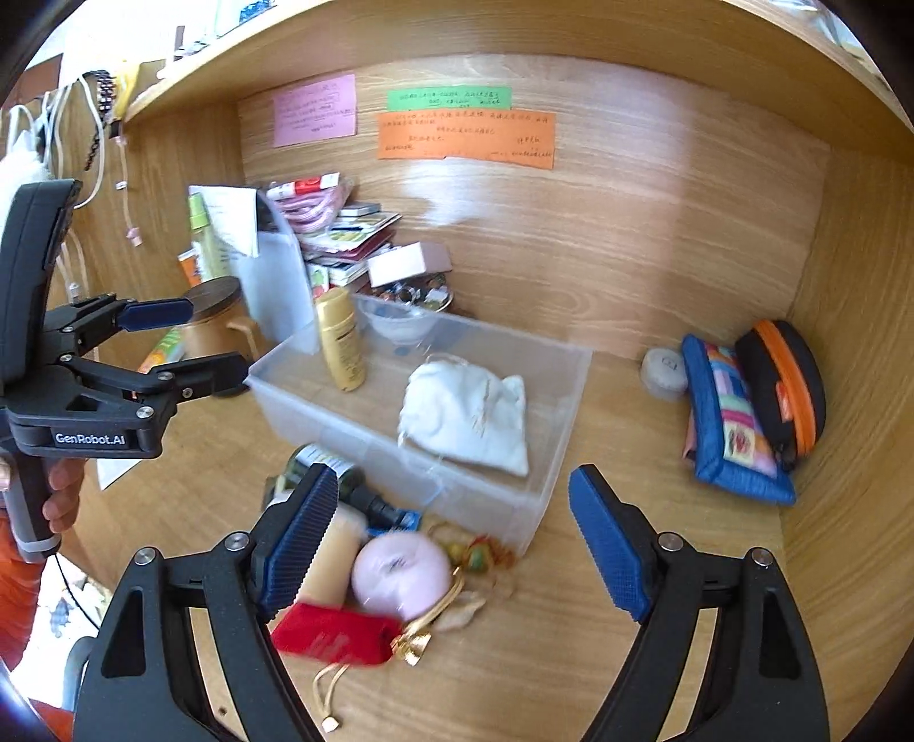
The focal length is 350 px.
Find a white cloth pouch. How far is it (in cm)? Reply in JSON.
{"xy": [469, 417], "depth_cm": 25.9}
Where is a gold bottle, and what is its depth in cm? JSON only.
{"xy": [341, 337], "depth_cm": 32.1}
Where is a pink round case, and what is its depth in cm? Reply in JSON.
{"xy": [400, 574], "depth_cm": 17.6}
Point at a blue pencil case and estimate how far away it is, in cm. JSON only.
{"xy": [732, 423], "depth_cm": 22.8}
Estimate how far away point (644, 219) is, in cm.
29.7
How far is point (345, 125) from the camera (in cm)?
34.2
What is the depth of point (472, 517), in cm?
21.2
